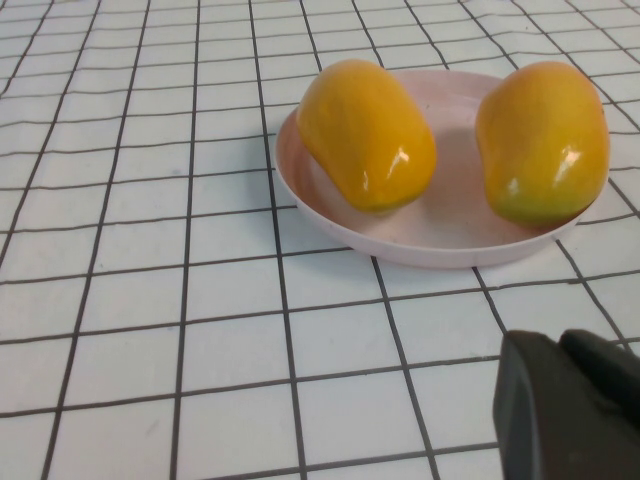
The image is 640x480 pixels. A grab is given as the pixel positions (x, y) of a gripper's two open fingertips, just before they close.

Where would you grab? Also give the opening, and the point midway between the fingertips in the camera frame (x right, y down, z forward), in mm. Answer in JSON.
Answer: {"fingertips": [[301, 165], [431, 124]], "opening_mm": 82, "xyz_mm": [29, -58, 334]}

